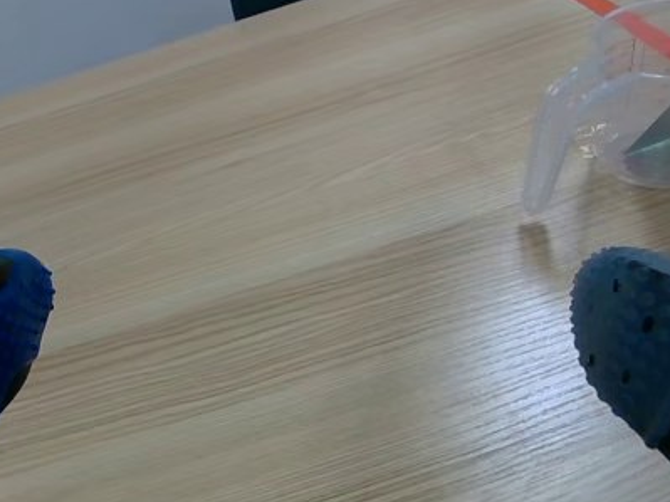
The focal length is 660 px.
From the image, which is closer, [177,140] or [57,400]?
[57,400]

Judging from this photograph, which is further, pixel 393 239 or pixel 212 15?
pixel 212 15

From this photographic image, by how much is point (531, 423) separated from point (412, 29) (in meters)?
0.412

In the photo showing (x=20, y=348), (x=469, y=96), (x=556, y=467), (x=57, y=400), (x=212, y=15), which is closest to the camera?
(x=20, y=348)

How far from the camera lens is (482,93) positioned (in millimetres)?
530

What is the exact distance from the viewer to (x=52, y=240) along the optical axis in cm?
48.3

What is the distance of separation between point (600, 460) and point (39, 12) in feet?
2.598

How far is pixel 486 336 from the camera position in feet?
1.200

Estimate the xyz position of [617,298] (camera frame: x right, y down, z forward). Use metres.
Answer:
(0.042, 0.007, 0.104)

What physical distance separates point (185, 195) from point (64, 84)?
276mm

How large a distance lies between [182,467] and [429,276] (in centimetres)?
17.9

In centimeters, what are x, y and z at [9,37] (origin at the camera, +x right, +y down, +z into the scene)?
(-39.0, -25.7, 74.9)

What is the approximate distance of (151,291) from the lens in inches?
16.85

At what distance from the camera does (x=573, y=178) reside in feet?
1.455

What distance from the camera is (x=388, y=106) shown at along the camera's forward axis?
53.8 centimetres

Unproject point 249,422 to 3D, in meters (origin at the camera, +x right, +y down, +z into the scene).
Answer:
(-0.046, 0.091, 0.347)

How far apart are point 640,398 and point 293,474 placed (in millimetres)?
247

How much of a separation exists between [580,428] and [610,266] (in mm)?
241

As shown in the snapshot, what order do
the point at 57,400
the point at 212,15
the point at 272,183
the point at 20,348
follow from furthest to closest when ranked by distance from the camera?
the point at 212,15 > the point at 272,183 > the point at 57,400 > the point at 20,348

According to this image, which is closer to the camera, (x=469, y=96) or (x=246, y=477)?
(x=246, y=477)

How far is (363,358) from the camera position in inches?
14.44

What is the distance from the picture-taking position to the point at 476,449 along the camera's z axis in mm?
320

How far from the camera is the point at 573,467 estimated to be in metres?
0.308
